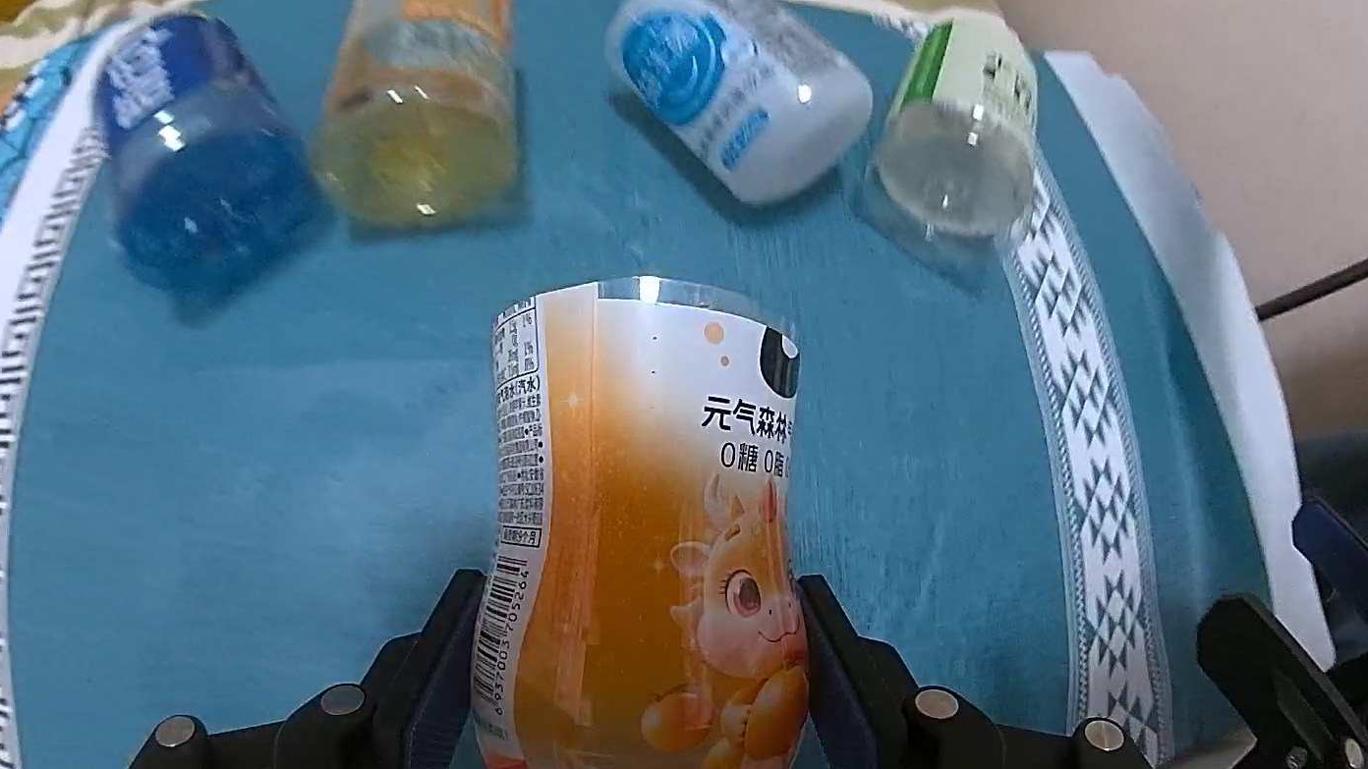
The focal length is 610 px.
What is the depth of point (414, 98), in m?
0.13
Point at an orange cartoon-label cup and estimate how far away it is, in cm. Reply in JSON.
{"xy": [638, 663], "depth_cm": 7.5}
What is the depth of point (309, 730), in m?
0.06
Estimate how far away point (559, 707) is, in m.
0.07
